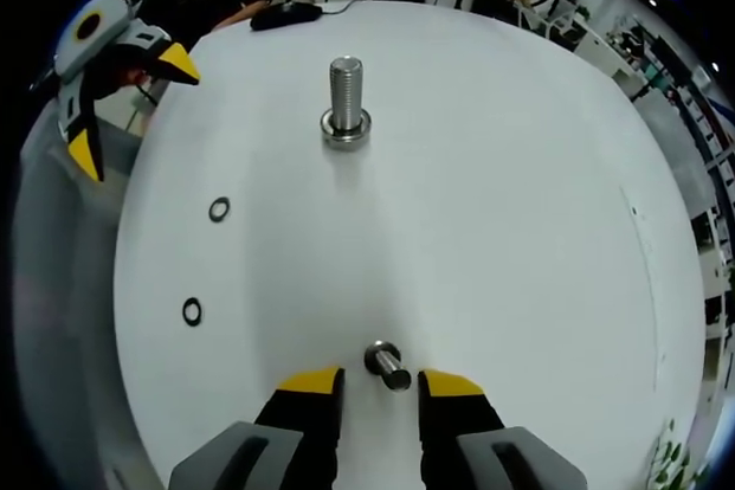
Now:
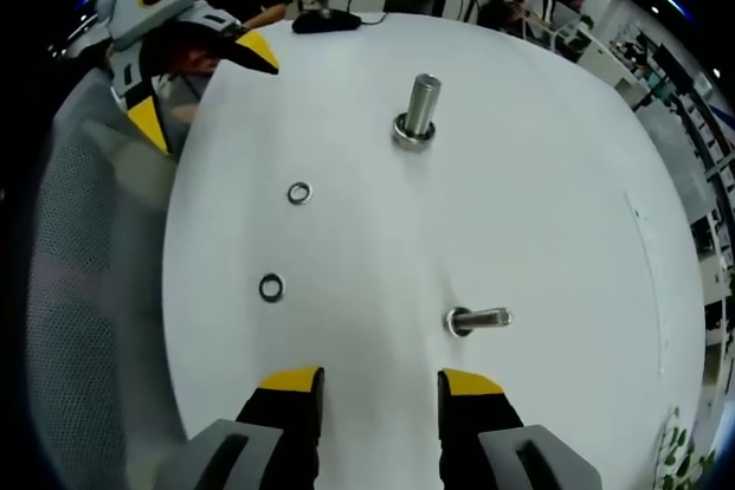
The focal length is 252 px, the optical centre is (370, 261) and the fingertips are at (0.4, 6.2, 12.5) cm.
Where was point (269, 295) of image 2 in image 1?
[191, 319]
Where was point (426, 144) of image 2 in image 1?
[361, 142]
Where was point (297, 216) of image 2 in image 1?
[219, 234]
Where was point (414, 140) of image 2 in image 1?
[348, 137]
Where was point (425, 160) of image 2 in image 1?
[360, 160]
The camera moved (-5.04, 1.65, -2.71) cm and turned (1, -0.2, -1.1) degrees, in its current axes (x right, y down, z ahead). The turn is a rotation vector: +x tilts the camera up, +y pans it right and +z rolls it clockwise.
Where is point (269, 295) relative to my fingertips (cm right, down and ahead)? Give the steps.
Same point in image 1: (191, 319)
Lens distortion: too large to triangulate
Estimated depth ≈ 15.8 cm
Right of the camera ≈ -6.8 cm
Down from the camera ≈ 2.3 cm
From the fingertips = (right, down, depth) - fingertips = (-6.8, 2.3, 15.8) - (0.4, 6.2, 12.5) = (-7.2, -3.9, 3.3) cm
Between the fingers? no
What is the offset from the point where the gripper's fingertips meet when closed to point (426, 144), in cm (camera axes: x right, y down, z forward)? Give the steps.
Same point in image 1: (361, 142)
Lens distortion: too large to triangulate
Estimated depth ≈ 18.7 cm
Right of the camera ≈ 4.6 cm
Down from the camera ≈ -9.6 cm
From the fingertips = (right, down, depth) - fingertips = (4.6, -9.6, 18.7) - (0.4, 6.2, 12.5) = (4.2, -15.8, 6.2) cm
Between the fingers? no
